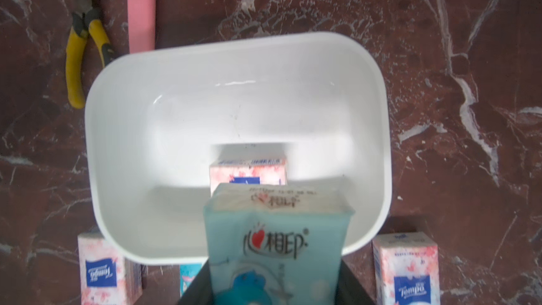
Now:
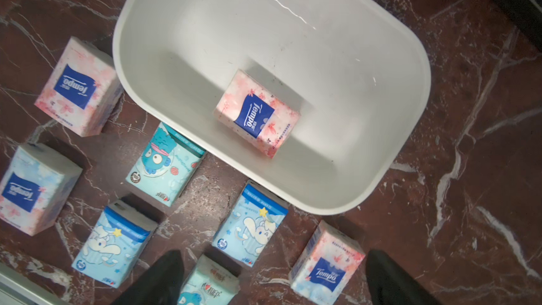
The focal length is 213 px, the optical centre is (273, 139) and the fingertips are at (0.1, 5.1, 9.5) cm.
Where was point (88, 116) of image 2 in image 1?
[123, 289]
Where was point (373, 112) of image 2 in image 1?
[348, 107]
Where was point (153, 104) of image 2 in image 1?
[157, 254]
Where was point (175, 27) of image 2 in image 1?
[145, 166]
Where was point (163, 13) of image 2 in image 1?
[127, 168]
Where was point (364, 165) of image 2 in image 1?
[370, 163]
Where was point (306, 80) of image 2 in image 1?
[272, 126]
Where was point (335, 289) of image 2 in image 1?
[432, 299]
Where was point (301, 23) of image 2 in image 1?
[237, 86]
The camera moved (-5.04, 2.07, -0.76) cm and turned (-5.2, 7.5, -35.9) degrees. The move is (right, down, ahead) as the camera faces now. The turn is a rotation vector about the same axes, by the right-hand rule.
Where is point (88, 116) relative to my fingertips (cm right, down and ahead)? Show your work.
In image 1: (123, 289)
Lens distortion: small, but non-square pixels can throw off triangulation
Depth by eye ≈ 21.0 cm
Right of the camera = (x - centre x) × depth / focal length = (88 - 273) × 21.0 / 213 = -18.2 cm
Down from the camera = (y - centre y) × depth / focal length = (116 - 139) × 21.0 / 213 = -2.3 cm
Offset = (right, down, depth) - fingertips = (-18.2, -2.3, 21.0) - (0.1, 5.1, 9.5) = (-18.3, -7.4, 11.5) cm
Between the fingers? no
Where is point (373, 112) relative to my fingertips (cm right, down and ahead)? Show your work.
In image 1: (348, 107)
Lens distortion: small
With the camera's turn undone = (348, 107) rotated by (5.2, -7.5, 35.9) degrees = (330, 130)
Disparity in x = 330 - 373 = -43 px
Pixels from centre = 330 - 273 = 57 px
Depth = (focal length × move right - pixels from centre × move ahead) / disparity = (213 × (-5.04) - 57 × (-0.76)) / (-43) = (-1073.52 - (-43.32)) / (-43) = -1030.2 / (-43) = 24.0 cm
Right of the camera = (x - centre x) × depth / focal length = (373 - 273) × 24.0 / 213 = 11.3 cm
Down from the camera = (y - centre y) × depth / focal length = (112 - 139) × 24.0 / 213 = -3.0 cm
Offset = (right, down, depth) - fingertips = (11.3, -3.0, 24.0) - (0.1, 5.1, 9.5) = (11.2, -8.1, 14.5) cm
Between the fingers? no
